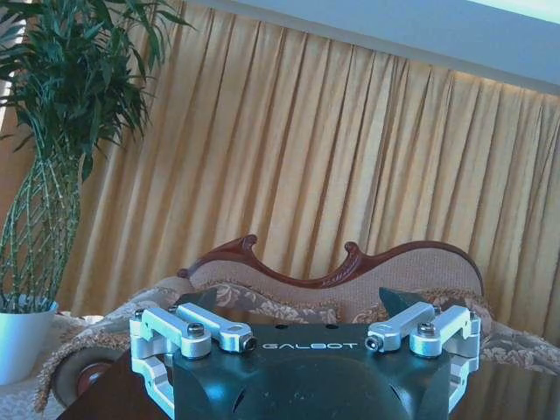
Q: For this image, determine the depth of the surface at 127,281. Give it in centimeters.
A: About 234.4 centimeters.
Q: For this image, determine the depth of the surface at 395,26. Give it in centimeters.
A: About 204.2 centimeters.
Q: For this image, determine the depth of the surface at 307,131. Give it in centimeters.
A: About 242.6 centimeters.
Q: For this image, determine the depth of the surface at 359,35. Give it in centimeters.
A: About 233.1 centimeters.
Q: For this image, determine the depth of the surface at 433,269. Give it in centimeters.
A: About 187.8 centimeters.
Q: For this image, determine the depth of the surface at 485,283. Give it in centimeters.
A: About 251.6 centimeters.
